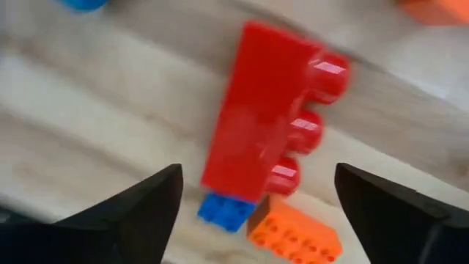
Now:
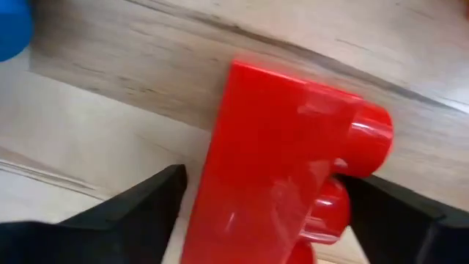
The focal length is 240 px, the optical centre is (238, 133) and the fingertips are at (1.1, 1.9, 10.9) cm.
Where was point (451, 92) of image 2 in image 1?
[386, 59]
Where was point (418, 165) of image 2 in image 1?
[366, 113]
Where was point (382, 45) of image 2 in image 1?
[339, 21]
